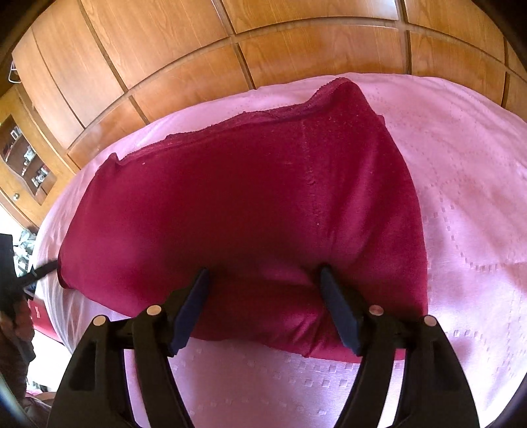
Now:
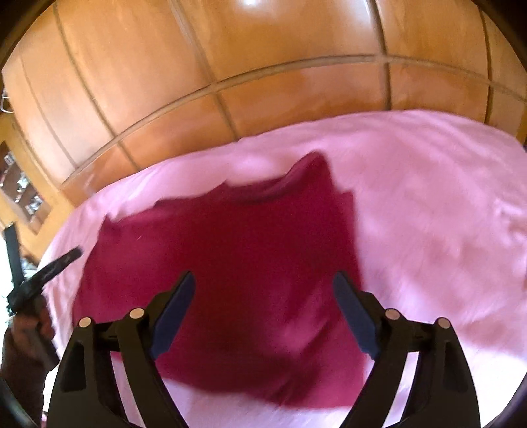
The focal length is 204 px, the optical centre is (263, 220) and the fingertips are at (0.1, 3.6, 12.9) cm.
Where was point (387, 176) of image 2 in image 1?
[413, 118]
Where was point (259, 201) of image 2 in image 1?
[281, 122]
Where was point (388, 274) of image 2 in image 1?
[429, 194]
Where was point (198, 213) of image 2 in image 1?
[210, 140]
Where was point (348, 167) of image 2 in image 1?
[374, 106]
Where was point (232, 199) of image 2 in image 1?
[250, 122]
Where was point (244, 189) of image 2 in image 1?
[264, 113]
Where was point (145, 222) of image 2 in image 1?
[151, 155]
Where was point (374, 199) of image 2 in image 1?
[403, 133]
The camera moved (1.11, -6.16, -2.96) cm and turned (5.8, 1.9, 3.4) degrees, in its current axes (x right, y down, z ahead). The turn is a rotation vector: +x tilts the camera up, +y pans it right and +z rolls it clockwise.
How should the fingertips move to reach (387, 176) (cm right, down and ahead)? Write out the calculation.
In image 1: (413, 118)
Lens distortion: too large to triangulate
Estimated depth: about 22.6 cm
Right of the camera: about 16.1 cm
Down from the camera: about -5.7 cm
From the fingertips = (right, down, depth) - fingertips = (16.1, -5.7, 22.6) - (0.1, 3.6, 12.9) = (16.0, -9.3, 9.7) cm
Is that point where the fingertips would close? no
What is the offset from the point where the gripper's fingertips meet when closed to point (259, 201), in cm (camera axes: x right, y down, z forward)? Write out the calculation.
In image 1: (281, 122)
Lens distortion: too large to triangulate
Estimated depth: about 22.8 cm
Right of the camera = (x - centre x) * depth / focal length = (259 - 263) * 22.8 / 204 = -0.4 cm
Down from the camera = (y - centre y) * depth / focal length = (201 - 220) * 22.8 / 204 = -2.1 cm
From the fingertips = (right, down, depth) - fingertips = (-0.4, -2.1, 22.8) - (0.1, 3.6, 12.9) = (-0.5, -5.7, 9.9) cm
Is that point where the fingertips would close? no
